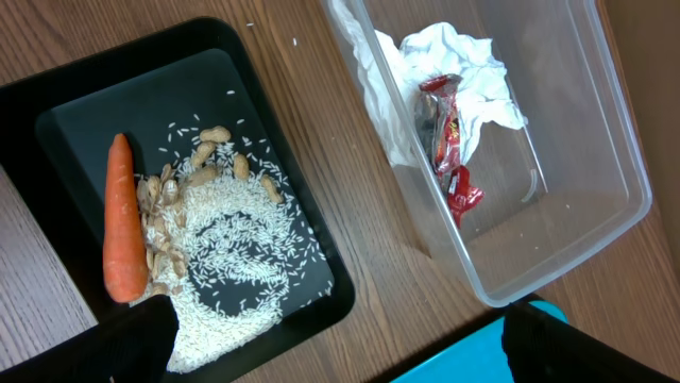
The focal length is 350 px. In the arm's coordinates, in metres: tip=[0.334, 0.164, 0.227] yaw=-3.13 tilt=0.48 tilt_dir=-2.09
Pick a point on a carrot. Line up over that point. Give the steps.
Carrot: at (125, 271)
Going straight down, the gripper lands at: (276, 217)
Error right in the picture ~ -0.118 m
Error up in the picture ~ -0.039 m
Picture right, in the arm's axes = (cos(yaw), sin(yaw)) = (cos(-3.13), sin(-3.13)) = (-1.000, -0.012)
Picture up, in the arm's axes = (-sin(yaw), cos(yaw)) = (0.012, -1.000)
Move = error right * picture right + error up * picture up = -0.118 * (-1.000, -0.012) + (-0.039) * (0.012, -1.000) = (0.118, 0.040) m
New position = tip + move = (0.334, 0.164) + (0.118, 0.040) = (0.452, 0.204) m
Length of the move = sqrt(0.118**2 + 0.040**2) = 0.125 m
Lined up before moving (within 0.02 m)? 0.125 >= 0.02, so no
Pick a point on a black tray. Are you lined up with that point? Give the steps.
Black tray: at (55, 182)
Going straight down, the gripper lands at: (276, 217)
Error right in the picture ~ -0.175 m
Error up in the picture ~ 0.031 m
Picture right, in the arm's axes = (cos(yaw), sin(yaw)) = (cos(-3.13), sin(-3.13)) = (-1.000, -0.012)
Picture up, in the arm's axes = (-sin(yaw), cos(yaw)) = (0.012, -1.000)
Move = error right * picture right + error up * picture up = -0.175 * (-1.000, -0.012) + 0.031 * (0.012, -1.000) = (0.175, -0.029) m
New position = tip + move = (0.334, 0.164) + (0.175, -0.029) = (0.509, 0.135) m
Length of the move = sqrt(0.175**2 + (-0.029)**2) = 0.177 m
Lined up (within 0.02 m)? 0.177 >= 0.02, so no
